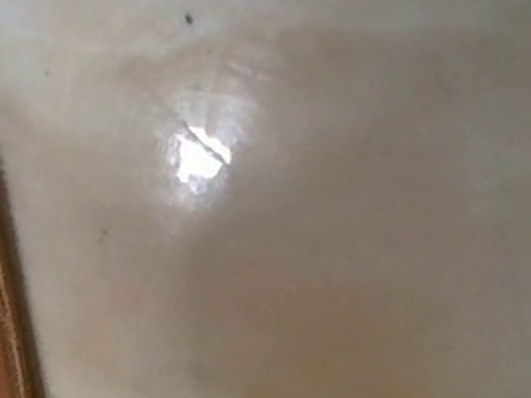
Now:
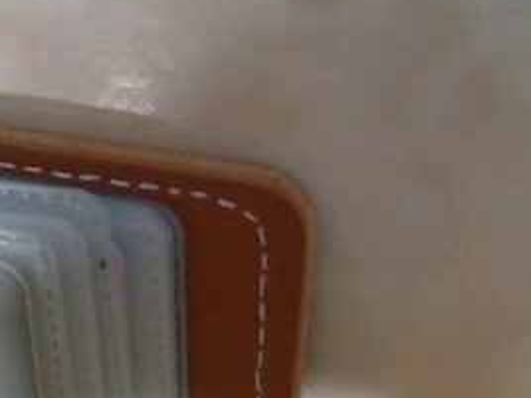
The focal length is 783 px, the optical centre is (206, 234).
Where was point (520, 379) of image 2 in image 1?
[125, 354]
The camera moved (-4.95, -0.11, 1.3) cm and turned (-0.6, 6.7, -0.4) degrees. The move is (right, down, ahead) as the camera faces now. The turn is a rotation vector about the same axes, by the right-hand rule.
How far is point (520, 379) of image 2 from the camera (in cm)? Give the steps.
In image 1: (125, 354)
Lens distortion: small
Corrected for the turn = (125, 354) rotated by (0.6, -6.7, 0.4) degrees = (30, 347)
Disparity in x = 30 - 520 = -490 px
Pixels from centre = 30 - 206 = -176 px
Depth = (focal length * move right - pixels from centre * move ahead) / disparity = (783 * (-4.95) - (-176) * 1.3) / (-490) = (-3875.85 - (-228.8)) / (-490) = -3647.05 / (-490) = 7.4 cm
